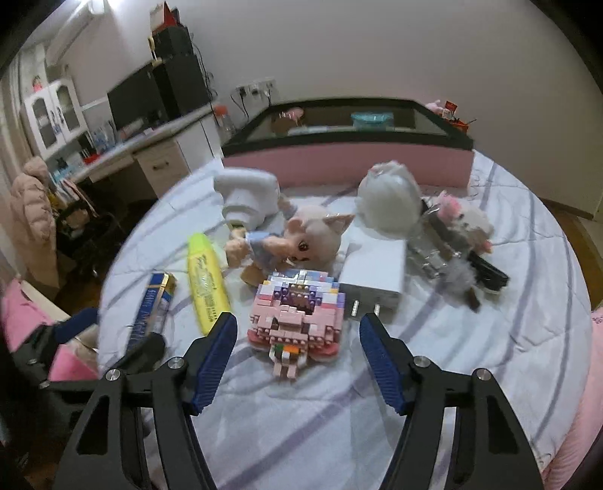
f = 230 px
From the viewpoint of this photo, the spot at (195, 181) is 12 inches away.
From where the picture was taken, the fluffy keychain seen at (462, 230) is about 5 inches away.
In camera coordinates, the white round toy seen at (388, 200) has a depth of 6 inches.
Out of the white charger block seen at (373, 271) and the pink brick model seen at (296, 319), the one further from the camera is the white charger block.
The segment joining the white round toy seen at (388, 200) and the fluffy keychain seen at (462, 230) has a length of 2 inches.
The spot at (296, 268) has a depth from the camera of 5 inches.
